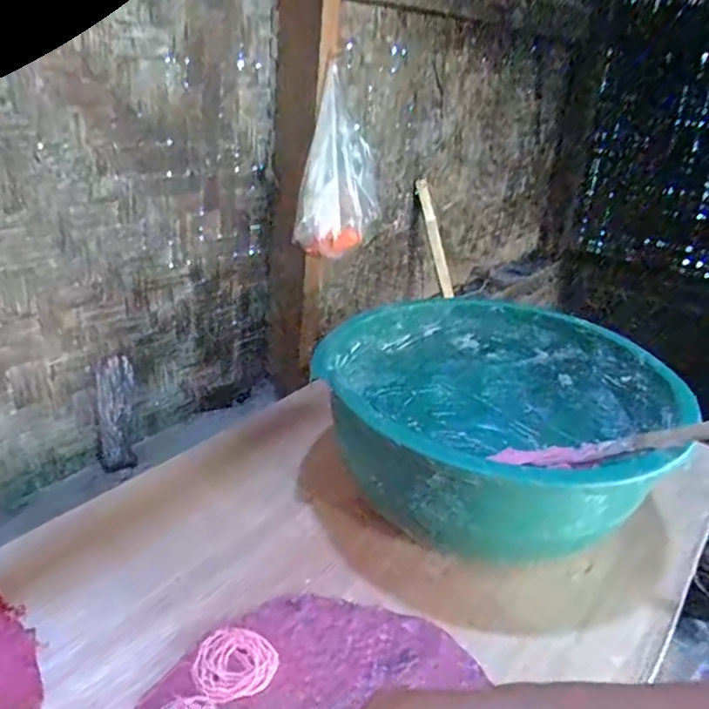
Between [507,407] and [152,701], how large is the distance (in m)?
0.660

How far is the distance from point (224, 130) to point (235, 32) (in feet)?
0.478

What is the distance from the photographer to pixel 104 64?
78.1 centimetres

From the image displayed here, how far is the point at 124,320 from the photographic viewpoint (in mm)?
964

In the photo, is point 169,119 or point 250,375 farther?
point 250,375

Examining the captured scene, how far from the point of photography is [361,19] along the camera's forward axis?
3.681ft

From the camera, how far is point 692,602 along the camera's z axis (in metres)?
1.495

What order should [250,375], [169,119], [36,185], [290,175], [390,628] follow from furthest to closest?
[250,375] > [290,175] > [169,119] > [36,185] > [390,628]

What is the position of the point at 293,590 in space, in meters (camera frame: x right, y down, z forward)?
(-0.070, 0.272, 0.680)

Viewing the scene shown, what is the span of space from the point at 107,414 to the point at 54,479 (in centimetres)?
12.7

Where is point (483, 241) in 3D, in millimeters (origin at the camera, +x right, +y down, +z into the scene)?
(401, -349, 1823)

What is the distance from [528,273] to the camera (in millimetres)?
2041

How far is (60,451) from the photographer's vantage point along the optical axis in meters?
0.932

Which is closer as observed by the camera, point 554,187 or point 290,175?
point 290,175

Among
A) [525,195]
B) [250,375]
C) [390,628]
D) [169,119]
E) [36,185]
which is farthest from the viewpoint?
[525,195]

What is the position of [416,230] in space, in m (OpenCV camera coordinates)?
(0.158, -0.315, 1.494)

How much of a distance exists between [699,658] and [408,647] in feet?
4.673

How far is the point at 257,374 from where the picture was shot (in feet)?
3.925

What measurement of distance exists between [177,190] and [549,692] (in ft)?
2.821

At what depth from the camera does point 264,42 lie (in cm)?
96.3

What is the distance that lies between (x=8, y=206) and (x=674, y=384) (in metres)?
0.889

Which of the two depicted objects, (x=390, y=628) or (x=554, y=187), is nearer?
(x=390, y=628)

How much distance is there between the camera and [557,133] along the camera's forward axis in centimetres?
188.8
